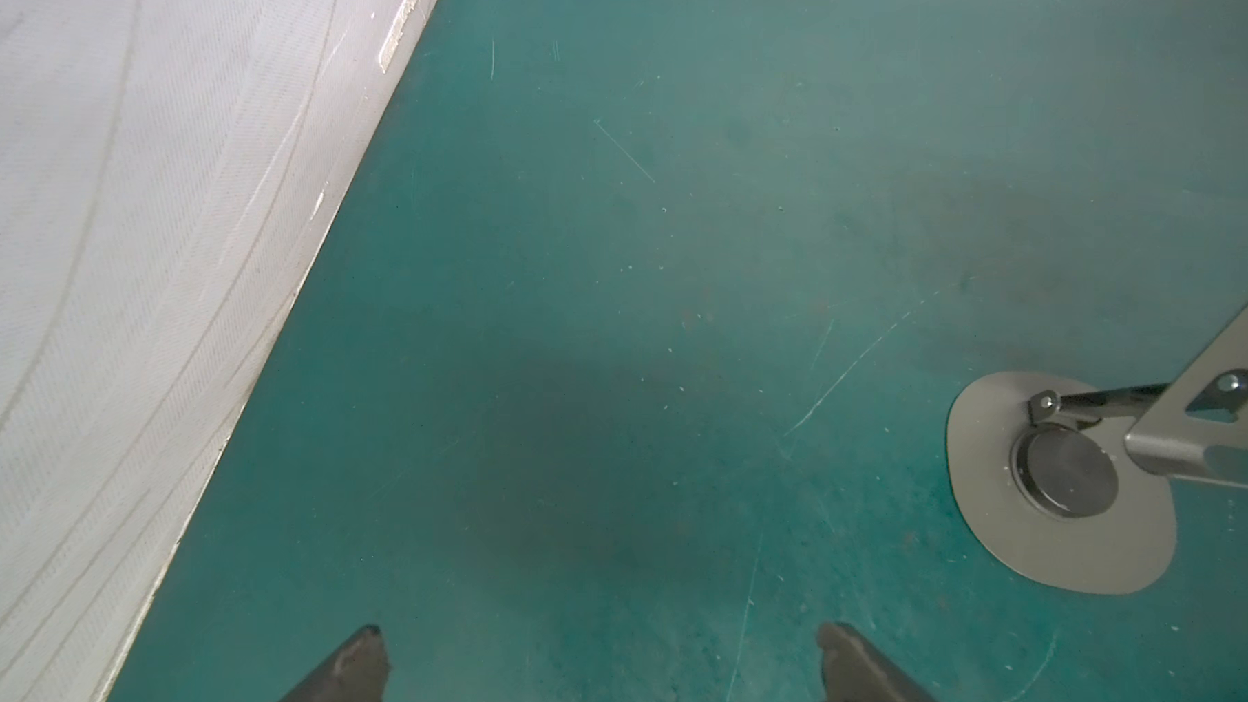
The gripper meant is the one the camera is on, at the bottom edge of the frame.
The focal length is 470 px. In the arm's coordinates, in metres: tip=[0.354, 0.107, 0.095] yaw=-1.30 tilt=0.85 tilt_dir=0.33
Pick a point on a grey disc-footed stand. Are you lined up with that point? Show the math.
Grey disc-footed stand: at (1065, 455)
Where the gripper would land, going straight down: (613, 632)
Offset right in the picture ~ 0.183 m
Offset up in the picture ~ 0.060 m
Picture right, in the arm's axes = (cos(yaw), sin(yaw)) = (cos(-1.30), sin(-1.30)) = (0.267, -0.964)
Picture up, in the arm's axes = (-sin(yaw), cos(yaw)) = (0.964, 0.267)
Move = offset right * picture right + offset up * picture up = 0.183 * (0.267, -0.964) + 0.060 * (0.964, 0.267) = (0.107, -0.160) m
Goal = tip + move = (0.354, 0.107) + (0.107, -0.160) = (0.461, -0.053) m
Length of the move = sqrt(0.107**2 + (-0.160)**2) = 0.192 m
Lined up (within 0.02 m)? 0.192 >= 0.02, so no
